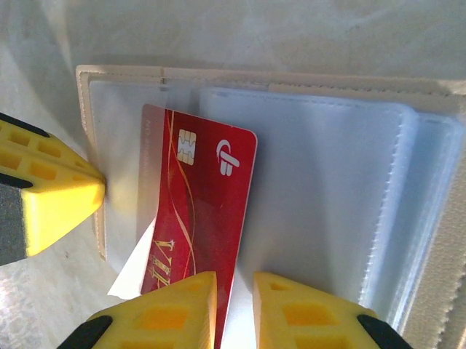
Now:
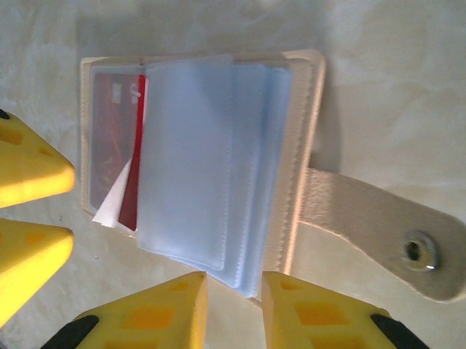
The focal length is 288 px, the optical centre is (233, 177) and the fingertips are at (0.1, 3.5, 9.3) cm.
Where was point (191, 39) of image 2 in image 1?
[244, 43]
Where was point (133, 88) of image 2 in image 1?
[156, 116]
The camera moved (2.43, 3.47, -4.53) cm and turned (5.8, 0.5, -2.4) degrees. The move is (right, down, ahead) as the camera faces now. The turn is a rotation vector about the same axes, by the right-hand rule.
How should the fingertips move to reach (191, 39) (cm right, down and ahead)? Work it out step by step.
Same point in image 1: (244, 43)
Lens distortion: small
Corrected for the turn = (244, 43) rotated by (-5.8, -0.5, 2.4) degrees = (246, 78)
Shift in x = 246 - 191 = 55 px
Pixels from centre = 246 - 233 = 13 px
Depth = (focal length * move right - pixels from centre * move ahead) / shift = (288 * 2.43 - 13 * (-4.53)) / 55 = (699.84 - (-58.89)) / 55 = 758.73 / 55 = 13.8 cm
Right of the camera = (x - centre x) * depth / focal length = (191 - 233) * 13.8 / 288 = -2.0 cm
Down from the camera = (y - centre y) * depth / focal length = (39 - 177) * 13.8 / 288 = -6.6 cm
From the fingertips = (right, down, depth) - fingertips = (-2.0, -6.6, 13.8) - (0.1, 3.5, 9.3) = (-2.1, -10.1, 4.5) cm
Between the fingers? no
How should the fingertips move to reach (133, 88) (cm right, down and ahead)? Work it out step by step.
Same point in image 1: (156, 116)
Lens distortion: small
Corrected for the turn = (156, 116) rotated by (-5.8, -0.5, 2.4) degrees = (157, 143)
Shift in y = 143 - 88 = 55 px
Pixels from centre = 143 - 177 = -34 px
Depth = (focal length * move down - pixels from centre * move ahead) / shift = (288 * 3.47 - (-34) * (-4.53)) / 55 = (999.36 - 154.02) / 55 = 845.34 / 55 = 15.4 cm
Right of the camera = (x - centre x) * depth / focal length = (133 - 233) * 15.4 / 288 = -5.3 cm
Down from the camera = (y - centre y) * depth / focal length = (88 - 177) * 15.4 / 288 = -4.8 cm
From the fingertips = (right, down, depth) - fingertips = (-5.3, -4.8, 15.4) - (0.1, 3.5, 9.3) = (-5.4, -8.3, 6.1) cm
Between the fingers? no
